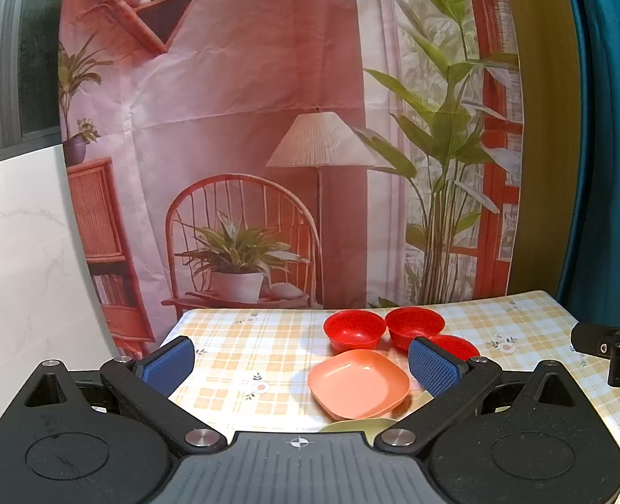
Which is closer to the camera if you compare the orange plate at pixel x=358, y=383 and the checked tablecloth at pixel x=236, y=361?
The orange plate, it seems.
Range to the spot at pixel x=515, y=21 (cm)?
It's 52 cm away.
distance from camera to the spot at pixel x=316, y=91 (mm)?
Roughly 625 mm from the viewpoint.
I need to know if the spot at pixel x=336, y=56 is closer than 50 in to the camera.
yep
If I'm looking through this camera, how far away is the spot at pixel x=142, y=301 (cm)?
Its depth is about 86 cm.
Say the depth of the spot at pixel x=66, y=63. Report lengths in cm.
It's 62 cm away.
